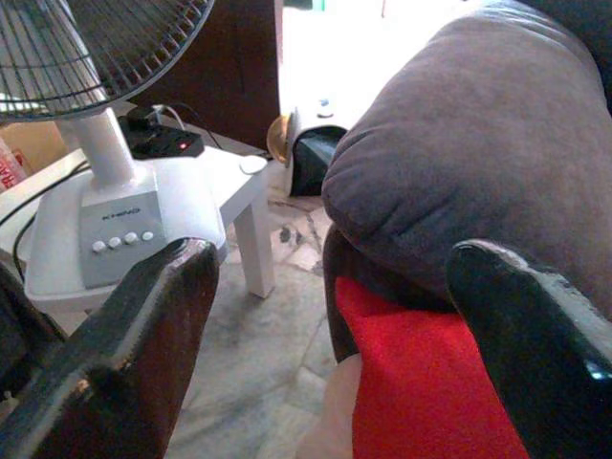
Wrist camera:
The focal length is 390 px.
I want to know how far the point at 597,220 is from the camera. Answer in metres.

0.261 m

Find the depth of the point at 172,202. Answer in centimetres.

49.2 cm

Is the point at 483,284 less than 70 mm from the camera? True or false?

False

